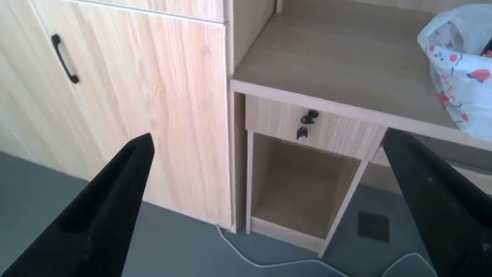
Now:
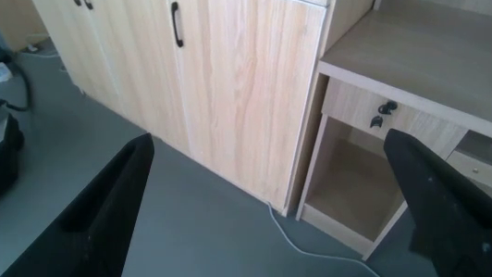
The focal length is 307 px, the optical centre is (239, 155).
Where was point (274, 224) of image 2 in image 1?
[225, 243]
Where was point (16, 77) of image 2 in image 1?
out of view
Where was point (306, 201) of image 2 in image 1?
[252, 215]
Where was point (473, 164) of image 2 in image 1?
hidden
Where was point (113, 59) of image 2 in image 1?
[1, 104]
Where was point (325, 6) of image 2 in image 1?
[223, 22]
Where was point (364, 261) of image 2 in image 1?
[320, 258]
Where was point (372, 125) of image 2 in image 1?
[298, 136]
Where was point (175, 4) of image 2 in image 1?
[55, 36]
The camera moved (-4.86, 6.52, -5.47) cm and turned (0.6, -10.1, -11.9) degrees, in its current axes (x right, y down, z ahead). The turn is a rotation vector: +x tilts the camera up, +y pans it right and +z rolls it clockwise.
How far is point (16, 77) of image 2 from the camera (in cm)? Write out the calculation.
Match in image 1: out of view, so can't triangulate
Estimated depth: about 149.8 cm
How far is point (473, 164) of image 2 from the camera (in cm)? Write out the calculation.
Match in image 1: hidden, so can't triangulate
Estimated depth: about 57.3 cm
